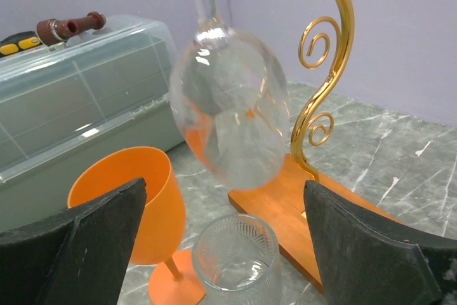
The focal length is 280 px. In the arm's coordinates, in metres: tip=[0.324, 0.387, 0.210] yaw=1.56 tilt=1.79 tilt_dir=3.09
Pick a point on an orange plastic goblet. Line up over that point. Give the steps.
Orange plastic goblet: at (176, 288)
Spot straight below the gripper: below the image
Gap right in the image ≈ -0.095 m
Gap up in the image ≈ 0.046 m
Image right, in the arm's axes = (cos(yaw), sin(yaw)) = (cos(1.56), sin(1.56)) = (0.011, 1.000)
Image up, in the arm's axes = (-sin(yaw), cos(yaw)) = (-1.000, 0.011)
Move = gap right × image right + gap up × image up = -0.095 × (0.011, 1.000) + 0.046 × (-1.000, 0.011) = (-0.047, -0.094) m
New position = tip + move = (0.324, 0.387) + (-0.047, -0.094) = (0.277, 0.293) m
Length of the move = √((-0.047)² + (-0.094)²) = 0.105 m
Lined up before moving (within 0.02 m)? 0.105 ≥ 0.02, so no
